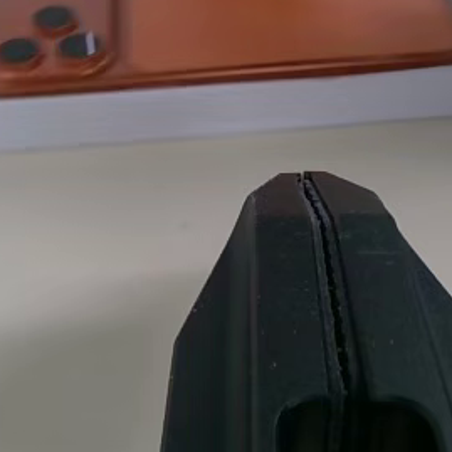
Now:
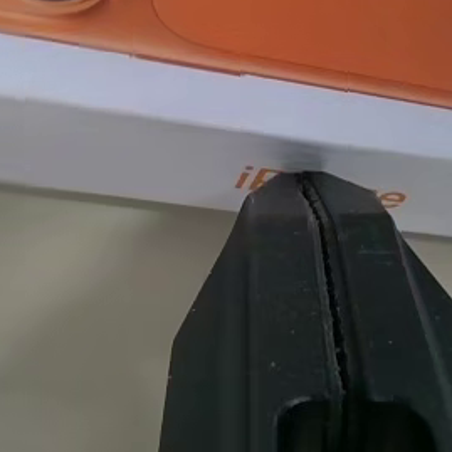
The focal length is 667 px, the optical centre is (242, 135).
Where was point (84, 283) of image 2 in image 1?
[149, 170]
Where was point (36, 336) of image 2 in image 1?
[127, 195]
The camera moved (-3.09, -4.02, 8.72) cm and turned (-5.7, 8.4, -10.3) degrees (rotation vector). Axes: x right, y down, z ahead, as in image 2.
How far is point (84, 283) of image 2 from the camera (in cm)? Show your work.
Match in image 1: (149, 170)
Lens distortion: small
With the camera's turn undone = (149, 170) rotated by (5.7, -8.4, 10.3) degrees = (48, 77)
Disparity in y = 77 − 283 = -206 px
Pixels from centre = 77 − 135 = -58 px
Depth = (focal length × move down − pixels from centre × move ahead) / disparity = (667 × (-4.02) − (-58) × 8.72) / (-206) = (-2681.34 − (-505.76)) / (-206) = -2175.58 / (-206) = 10.6 cm
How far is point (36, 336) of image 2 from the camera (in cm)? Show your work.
Match in image 1: (127, 195)
Lens distortion: small
With the camera's turn undone = (127, 195) rotated by (5.7, -8.4, 10.3) degrees = (21, 98)
Disparity in y = 98 − 336 = -238 px
Pixels from centre = 98 − 135 = -37 px
Depth = (focal length × move down − pixels from centre × move ahead) / disparity = (667 × (-4.02) − (-37) × 8.72) / (-238) = (-2681.34 − (-322.64)) / (-238) = -2358.7 / (-238) = 9.9 cm
